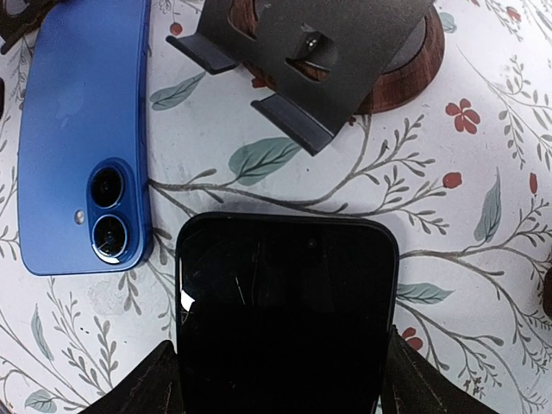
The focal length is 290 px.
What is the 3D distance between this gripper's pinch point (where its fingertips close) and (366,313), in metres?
0.033

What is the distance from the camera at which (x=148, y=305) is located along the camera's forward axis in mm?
100

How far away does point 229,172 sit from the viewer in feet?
0.337

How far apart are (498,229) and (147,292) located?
14.4cm

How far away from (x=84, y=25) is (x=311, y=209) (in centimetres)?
14.0

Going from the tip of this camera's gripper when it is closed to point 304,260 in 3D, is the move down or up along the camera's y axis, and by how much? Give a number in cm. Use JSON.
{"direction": "up", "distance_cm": 3.5}

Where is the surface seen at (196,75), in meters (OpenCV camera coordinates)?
(-0.032, -0.052, 0.106)

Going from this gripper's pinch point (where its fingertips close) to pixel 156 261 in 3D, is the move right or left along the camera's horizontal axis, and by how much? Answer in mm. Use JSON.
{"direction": "left", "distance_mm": 46}

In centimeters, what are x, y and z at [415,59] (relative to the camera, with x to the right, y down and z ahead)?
(5.3, -5.6, 9.4)

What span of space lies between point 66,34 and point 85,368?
0.161 metres

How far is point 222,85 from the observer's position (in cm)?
10.6

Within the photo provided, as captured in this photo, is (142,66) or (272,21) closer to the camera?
(272,21)

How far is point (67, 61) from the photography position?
0.103m

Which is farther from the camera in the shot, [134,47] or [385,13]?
[134,47]

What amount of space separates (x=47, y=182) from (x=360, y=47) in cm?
12.8

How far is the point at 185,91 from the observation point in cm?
10.6

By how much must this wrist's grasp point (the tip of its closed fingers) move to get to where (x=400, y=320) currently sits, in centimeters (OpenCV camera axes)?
(4.5, -0.9, 0.4)

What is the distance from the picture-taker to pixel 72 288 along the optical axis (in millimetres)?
101

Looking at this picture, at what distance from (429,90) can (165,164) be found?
109mm

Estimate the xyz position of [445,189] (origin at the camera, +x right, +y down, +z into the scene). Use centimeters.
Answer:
(6.5, -0.6, 10.0)

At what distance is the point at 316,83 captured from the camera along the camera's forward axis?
3.32 inches

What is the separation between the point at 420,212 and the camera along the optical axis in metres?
0.100

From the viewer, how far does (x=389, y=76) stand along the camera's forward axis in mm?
94

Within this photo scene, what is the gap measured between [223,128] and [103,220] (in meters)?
0.056
